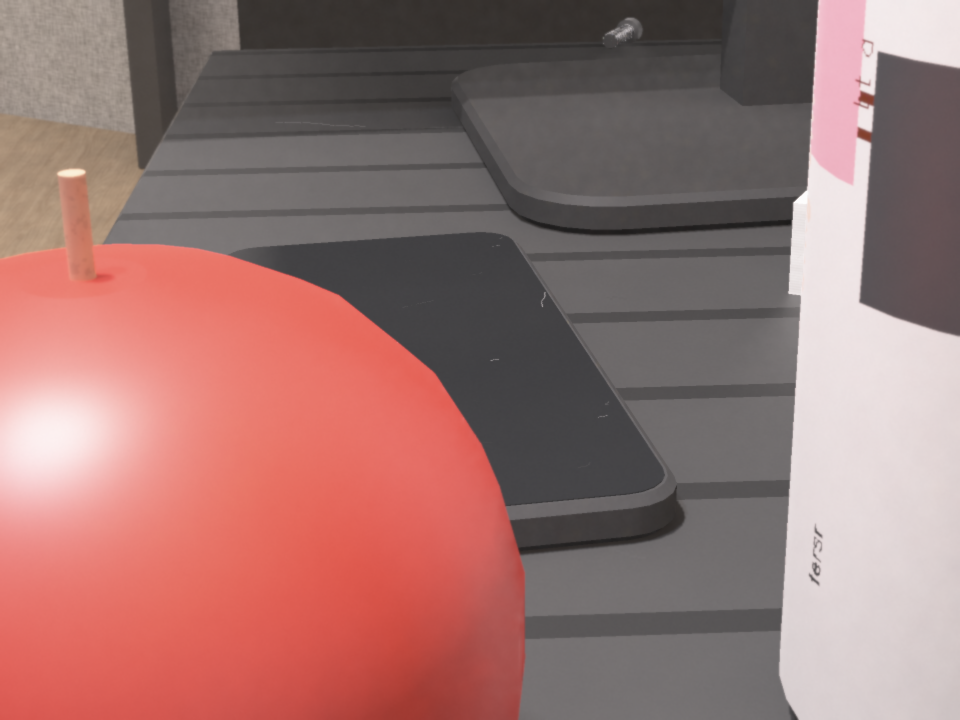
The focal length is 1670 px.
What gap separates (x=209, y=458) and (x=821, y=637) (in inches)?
3.71

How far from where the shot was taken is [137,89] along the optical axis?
3.511 meters

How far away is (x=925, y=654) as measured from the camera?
0.189m

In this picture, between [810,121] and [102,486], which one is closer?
[102,486]

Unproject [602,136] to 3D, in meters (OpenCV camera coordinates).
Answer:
(0.035, -0.064, 0.477)

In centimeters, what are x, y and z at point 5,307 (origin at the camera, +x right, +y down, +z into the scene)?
(-4.3, -0.5, 15.2)

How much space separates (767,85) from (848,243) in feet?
1.093

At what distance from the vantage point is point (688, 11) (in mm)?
858

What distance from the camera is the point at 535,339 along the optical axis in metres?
0.333

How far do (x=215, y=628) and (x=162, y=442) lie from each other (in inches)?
0.64

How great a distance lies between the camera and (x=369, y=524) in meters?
0.145

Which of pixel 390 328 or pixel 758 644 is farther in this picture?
pixel 390 328

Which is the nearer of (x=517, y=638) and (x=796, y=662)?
(x=517, y=638)

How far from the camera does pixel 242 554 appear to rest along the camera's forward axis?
137 mm

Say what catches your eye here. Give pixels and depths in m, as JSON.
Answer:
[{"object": "bolt", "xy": [623, 33], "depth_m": 0.640}]

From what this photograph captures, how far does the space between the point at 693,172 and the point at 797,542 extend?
243mm

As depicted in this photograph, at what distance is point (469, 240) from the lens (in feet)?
1.292

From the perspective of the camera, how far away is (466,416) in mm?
298
